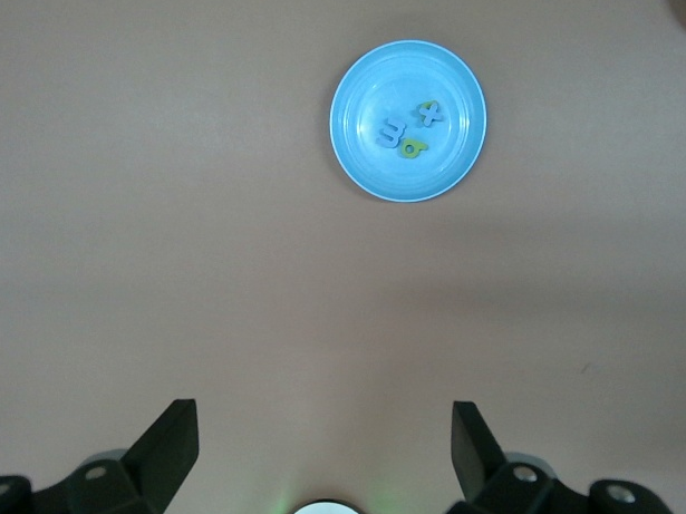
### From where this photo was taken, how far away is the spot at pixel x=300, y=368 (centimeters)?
65.4 centimeters.

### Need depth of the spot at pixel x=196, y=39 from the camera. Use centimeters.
56.8 centimeters.

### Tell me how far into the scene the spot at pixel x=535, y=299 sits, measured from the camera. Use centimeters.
61.6 centimeters.

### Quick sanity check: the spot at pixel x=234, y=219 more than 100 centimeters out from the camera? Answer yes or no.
No.

